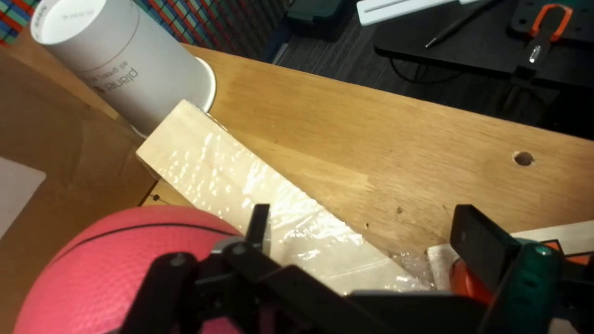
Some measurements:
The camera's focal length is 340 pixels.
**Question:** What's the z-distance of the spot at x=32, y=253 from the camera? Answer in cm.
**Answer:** ~21.6 centimeters.

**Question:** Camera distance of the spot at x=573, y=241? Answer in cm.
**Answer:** ~17.5 centimeters.

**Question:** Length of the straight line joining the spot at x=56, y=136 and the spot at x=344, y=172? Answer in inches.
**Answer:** ~7.0 inches.

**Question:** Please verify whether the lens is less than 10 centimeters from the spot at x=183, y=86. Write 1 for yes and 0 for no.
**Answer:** 0

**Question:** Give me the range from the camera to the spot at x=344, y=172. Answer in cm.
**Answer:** ~23.9 centimeters.

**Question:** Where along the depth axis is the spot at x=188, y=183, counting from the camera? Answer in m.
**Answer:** ~0.233 meters.

